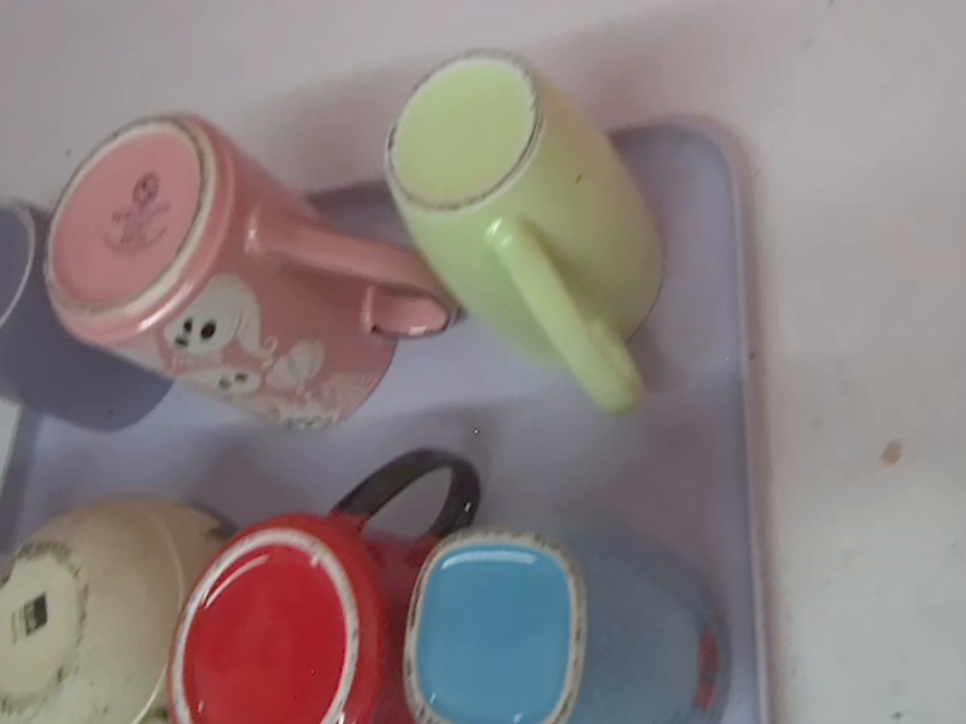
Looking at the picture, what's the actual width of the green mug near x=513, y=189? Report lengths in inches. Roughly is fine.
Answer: 3
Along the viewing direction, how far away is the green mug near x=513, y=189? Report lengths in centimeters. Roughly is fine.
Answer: 26
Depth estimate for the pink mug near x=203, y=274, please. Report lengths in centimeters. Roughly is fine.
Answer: 29
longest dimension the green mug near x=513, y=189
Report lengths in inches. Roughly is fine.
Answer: 5
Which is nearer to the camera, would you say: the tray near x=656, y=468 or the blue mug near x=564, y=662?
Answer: blue mug
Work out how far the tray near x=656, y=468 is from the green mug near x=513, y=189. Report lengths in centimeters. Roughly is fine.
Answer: 12
